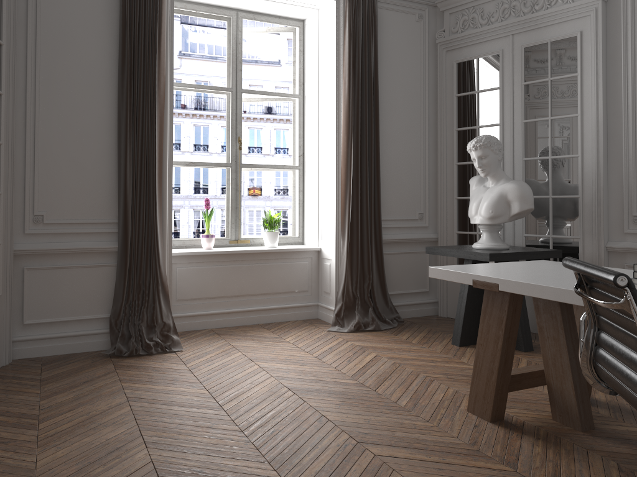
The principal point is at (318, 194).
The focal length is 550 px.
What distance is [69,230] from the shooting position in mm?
4073

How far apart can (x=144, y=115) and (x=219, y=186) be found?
3989mm

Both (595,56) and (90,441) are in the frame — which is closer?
(90,441)

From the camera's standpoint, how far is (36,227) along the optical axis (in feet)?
13.1

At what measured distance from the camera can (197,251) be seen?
4.79 m

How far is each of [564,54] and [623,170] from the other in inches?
42.5

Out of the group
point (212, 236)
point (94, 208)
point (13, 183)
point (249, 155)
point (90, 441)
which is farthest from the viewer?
point (249, 155)

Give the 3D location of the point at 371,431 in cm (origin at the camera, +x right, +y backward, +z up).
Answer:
(26, -266, -115)

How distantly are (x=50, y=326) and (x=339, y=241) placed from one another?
2446 mm

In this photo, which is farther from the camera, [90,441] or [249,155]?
[249,155]

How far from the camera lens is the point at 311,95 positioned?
552 centimetres

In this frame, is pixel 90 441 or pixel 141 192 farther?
pixel 141 192

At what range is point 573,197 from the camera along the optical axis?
14.7ft

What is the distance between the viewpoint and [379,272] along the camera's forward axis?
5.12 metres

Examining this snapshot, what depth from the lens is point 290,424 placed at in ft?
8.98

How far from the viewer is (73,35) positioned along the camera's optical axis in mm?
4121

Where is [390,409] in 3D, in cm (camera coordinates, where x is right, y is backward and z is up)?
(39, -294, -116)

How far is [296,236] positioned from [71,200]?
2.25 metres

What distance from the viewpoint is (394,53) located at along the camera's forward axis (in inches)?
212

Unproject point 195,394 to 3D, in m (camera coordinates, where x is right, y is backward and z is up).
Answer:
(-0.71, -3.17, -1.16)

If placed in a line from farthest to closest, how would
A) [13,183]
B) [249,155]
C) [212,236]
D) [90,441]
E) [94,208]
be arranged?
1. [249,155]
2. [212,236]
3. [94,208]
4. [13,183]
5. [90,441]

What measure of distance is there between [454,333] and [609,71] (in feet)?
7.91

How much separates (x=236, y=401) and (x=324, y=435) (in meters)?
0.66
